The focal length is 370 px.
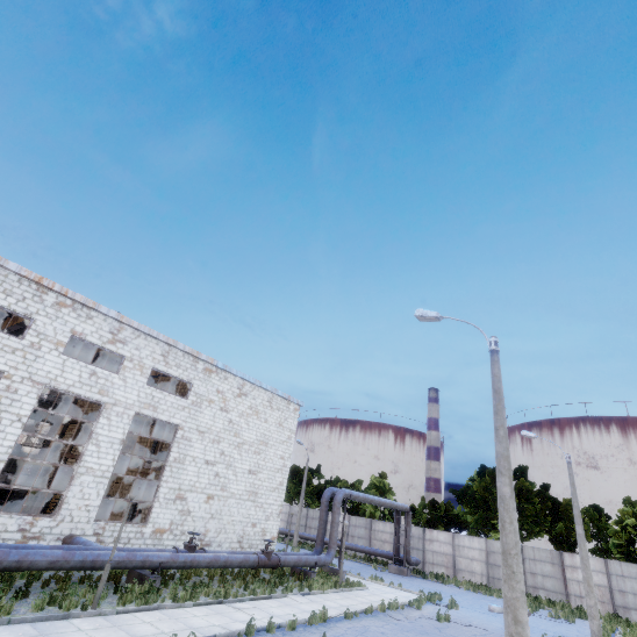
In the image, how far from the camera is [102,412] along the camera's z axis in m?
18.9

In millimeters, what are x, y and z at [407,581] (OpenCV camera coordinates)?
(6823, 20253, 29339)

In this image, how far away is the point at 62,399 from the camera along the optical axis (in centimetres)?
5028

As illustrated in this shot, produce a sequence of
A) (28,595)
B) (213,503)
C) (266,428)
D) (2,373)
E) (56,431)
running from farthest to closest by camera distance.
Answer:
(56,431) → (266,428) → (213,503) → (2,373) → (28,595)

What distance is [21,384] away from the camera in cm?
1638

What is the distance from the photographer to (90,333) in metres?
18.9

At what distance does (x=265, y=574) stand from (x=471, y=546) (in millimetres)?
21611

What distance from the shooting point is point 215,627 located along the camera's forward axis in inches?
497

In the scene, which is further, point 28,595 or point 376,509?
point 376,509

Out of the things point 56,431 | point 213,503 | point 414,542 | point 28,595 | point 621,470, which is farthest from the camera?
point 621,470

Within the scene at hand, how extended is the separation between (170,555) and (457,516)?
3395 cm

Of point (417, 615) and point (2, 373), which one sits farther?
point (417, 615)

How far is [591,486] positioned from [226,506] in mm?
87042

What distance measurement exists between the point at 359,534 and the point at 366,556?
7.80 feet

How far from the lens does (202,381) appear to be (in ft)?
78.2

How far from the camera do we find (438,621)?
18.3 m

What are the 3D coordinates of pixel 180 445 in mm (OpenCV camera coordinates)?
(-8038, 7422, 22006)

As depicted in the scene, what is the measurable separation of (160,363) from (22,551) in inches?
417

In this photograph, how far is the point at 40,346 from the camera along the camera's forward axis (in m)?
17.1

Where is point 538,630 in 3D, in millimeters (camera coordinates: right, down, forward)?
(11583, 16428, 20134)

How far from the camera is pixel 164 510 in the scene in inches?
815

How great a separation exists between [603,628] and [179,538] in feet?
82.9

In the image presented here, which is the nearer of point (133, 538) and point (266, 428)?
point (133, 538)
